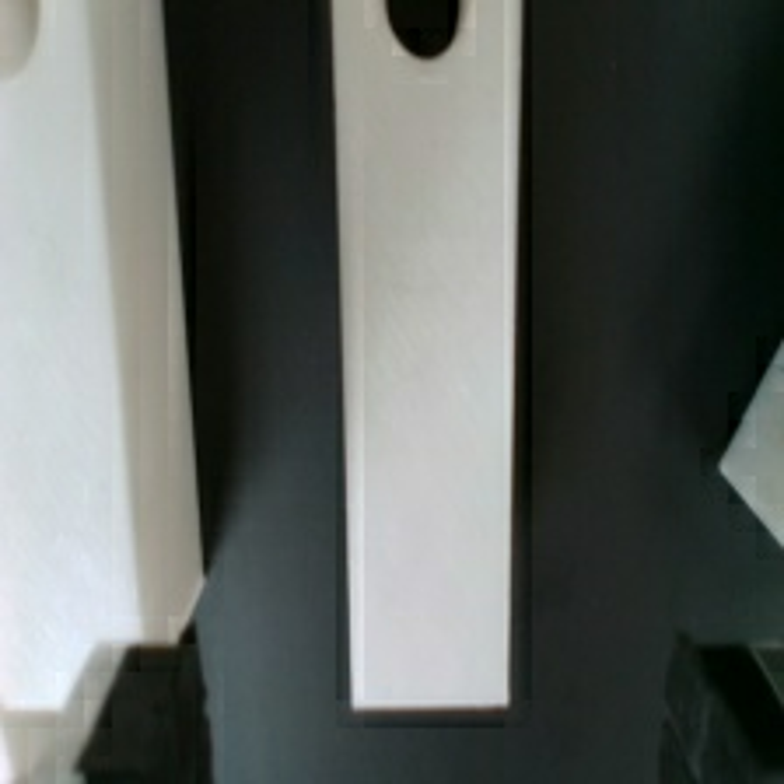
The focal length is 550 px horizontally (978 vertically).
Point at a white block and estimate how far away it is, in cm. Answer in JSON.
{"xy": [428, 155], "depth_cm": 9.2}
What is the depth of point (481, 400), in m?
0.098
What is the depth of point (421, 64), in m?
0.090
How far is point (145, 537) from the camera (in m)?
0.109
